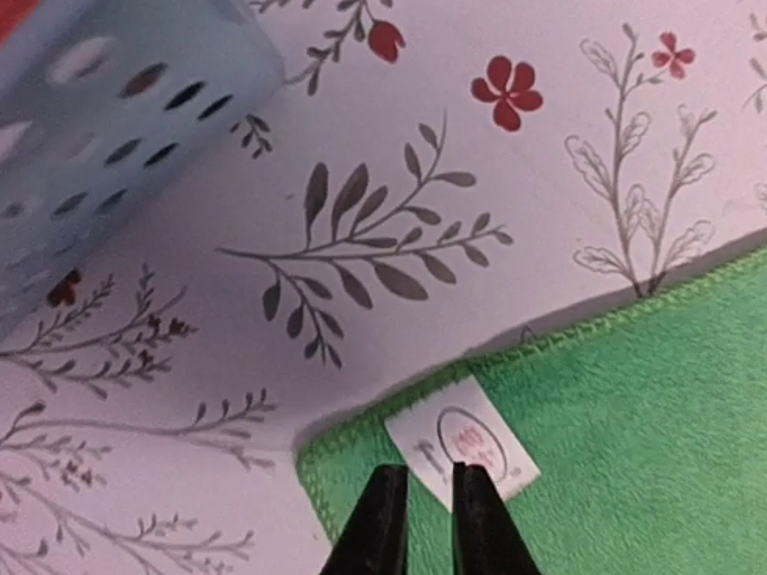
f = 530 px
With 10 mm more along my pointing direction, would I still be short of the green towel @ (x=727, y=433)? yep
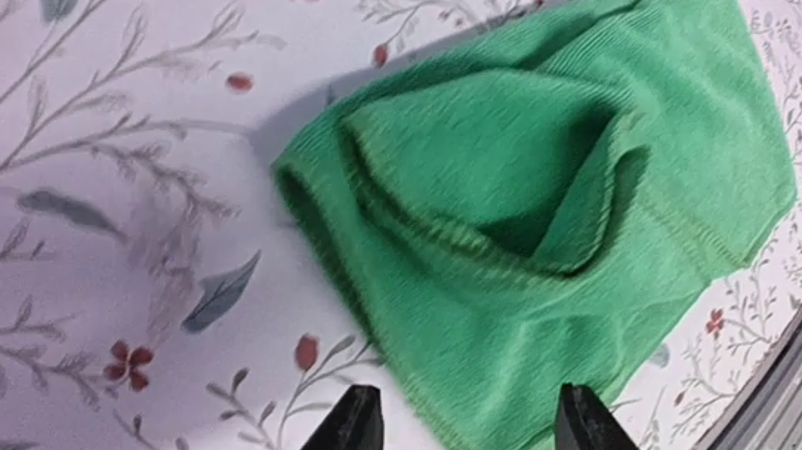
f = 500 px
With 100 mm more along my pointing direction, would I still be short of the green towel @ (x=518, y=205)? nope
